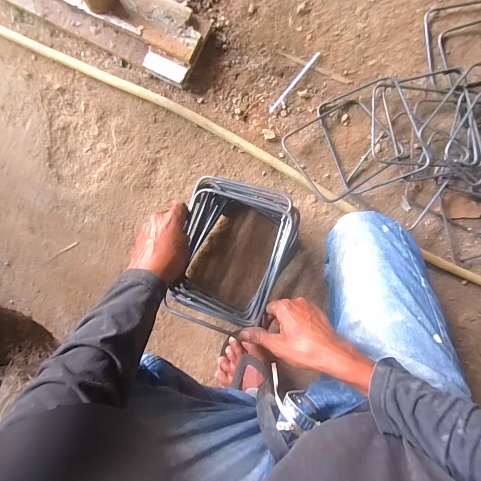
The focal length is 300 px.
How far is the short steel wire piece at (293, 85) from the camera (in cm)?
65.8
